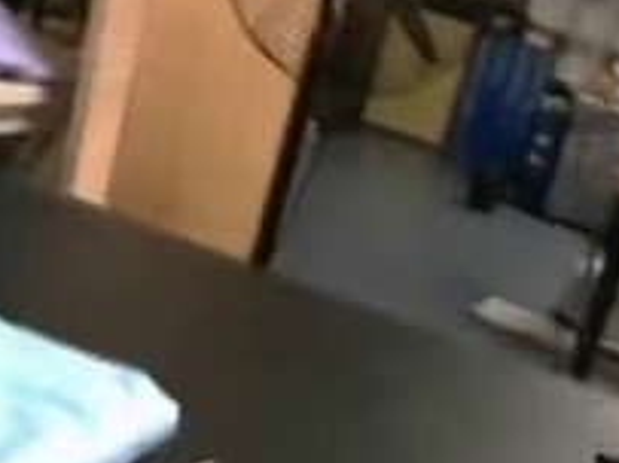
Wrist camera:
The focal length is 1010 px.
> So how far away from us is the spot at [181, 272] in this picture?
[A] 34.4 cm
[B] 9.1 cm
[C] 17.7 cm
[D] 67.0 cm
[D] 67.0 cm
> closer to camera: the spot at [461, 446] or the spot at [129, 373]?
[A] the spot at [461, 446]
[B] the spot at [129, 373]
[B] the spot at [129, 373]
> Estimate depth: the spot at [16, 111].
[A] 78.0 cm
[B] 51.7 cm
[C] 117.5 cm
[C] 117.5 cm
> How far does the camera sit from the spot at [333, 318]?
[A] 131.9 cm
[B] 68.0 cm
[B] 68.0 cm
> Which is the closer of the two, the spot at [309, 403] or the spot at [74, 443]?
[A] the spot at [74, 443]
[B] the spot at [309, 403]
[A] the spot at [74, 443]
